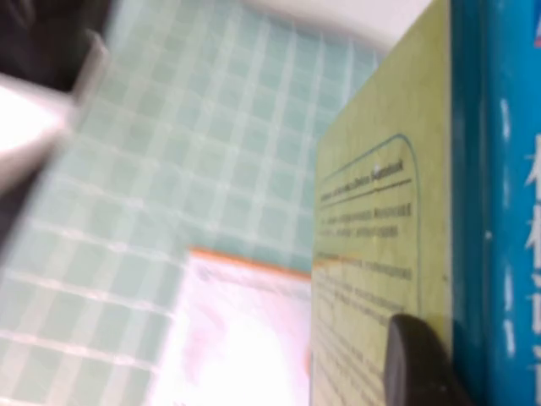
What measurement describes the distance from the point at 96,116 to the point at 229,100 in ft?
0.506

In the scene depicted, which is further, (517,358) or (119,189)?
(119,189)

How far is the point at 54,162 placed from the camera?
1.614ft

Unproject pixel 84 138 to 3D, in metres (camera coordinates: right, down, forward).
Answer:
(-0.179, -0.072, 0.516)

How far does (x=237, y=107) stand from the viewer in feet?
1.980

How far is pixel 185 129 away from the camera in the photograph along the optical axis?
1.849 ft

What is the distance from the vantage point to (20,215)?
457 millimetres

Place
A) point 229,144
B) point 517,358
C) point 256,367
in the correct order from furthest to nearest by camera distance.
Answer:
point 229,144
point 256,367
point 517,358

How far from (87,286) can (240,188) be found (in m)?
0.188

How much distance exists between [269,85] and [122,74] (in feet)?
0.578

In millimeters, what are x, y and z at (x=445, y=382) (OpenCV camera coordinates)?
(29, 28, 82)

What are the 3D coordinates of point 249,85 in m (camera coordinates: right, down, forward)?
(-0.017, -0.153, 0.627)

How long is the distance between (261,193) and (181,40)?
223 millimetres

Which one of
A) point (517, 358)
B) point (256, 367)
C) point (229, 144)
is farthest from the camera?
point (229, 144)

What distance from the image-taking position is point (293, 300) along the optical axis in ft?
1.607

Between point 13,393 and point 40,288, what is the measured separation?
0.280 feet

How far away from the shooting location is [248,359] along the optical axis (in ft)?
1.476

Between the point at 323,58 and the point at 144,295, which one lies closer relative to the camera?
the point at 144,295

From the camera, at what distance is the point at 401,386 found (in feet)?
0.267

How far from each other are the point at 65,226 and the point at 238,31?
346 millimetres

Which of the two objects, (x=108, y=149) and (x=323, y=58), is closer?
(x=108, y=149)

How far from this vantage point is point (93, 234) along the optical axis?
0.470 meters

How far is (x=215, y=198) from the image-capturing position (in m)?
0.533
